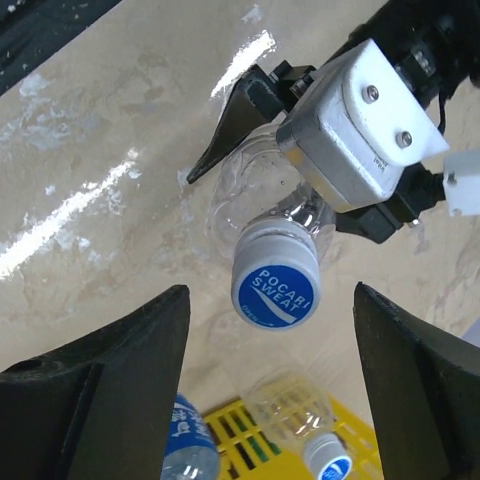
Q: Sorting detections by x descending, would the small cap at (x=327, y=459) come after or before an object sitting exactly at the image centre?
A. after
B. before
A: B.
Q: Which way, left or right, is the wrong direction to pan the camera to centre the small cap at (x=327, y=459)?
A. left
B. right
A: A.
Q: Sweeping a ruler's edge bottom-to-top across the picture, which object does it meet first, the labelled bottle at (x=269, y=224) or the small cap at (x=327, y=459)?
A. the labelled bottle
B. the small cap
A: B.
